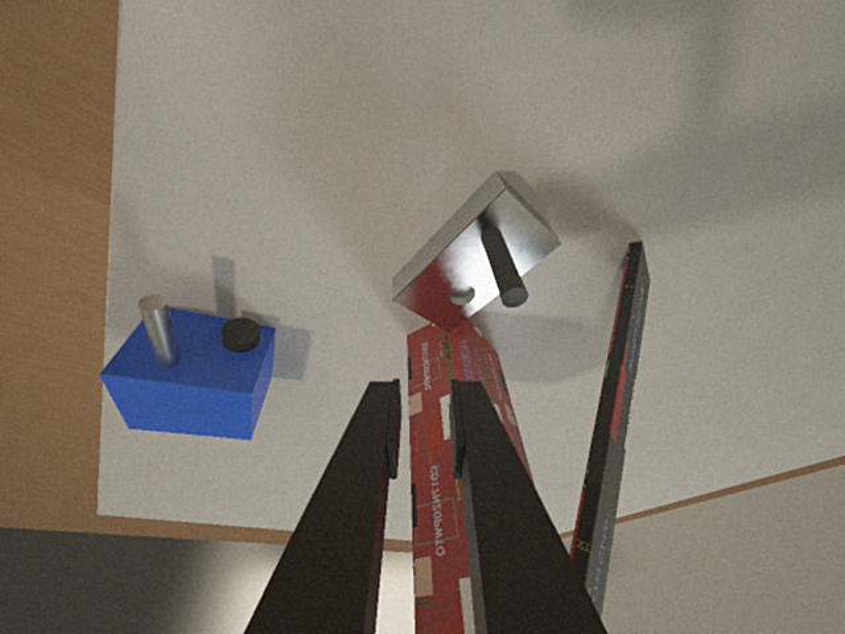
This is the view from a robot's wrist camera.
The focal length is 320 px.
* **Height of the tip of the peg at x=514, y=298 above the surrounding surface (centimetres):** 5.0
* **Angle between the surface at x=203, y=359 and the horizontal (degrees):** 90
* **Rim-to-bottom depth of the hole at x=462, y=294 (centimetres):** 0.7
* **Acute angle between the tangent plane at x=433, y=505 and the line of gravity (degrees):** 0
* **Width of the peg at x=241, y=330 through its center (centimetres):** 2.4
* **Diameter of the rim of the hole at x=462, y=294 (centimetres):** 1.7
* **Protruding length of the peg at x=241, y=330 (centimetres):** 1.0
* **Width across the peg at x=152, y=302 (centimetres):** 1.2
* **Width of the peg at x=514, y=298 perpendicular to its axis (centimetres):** 1.2
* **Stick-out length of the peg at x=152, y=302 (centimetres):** 5.2
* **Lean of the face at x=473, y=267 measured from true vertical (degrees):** 90
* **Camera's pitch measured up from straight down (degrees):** 45
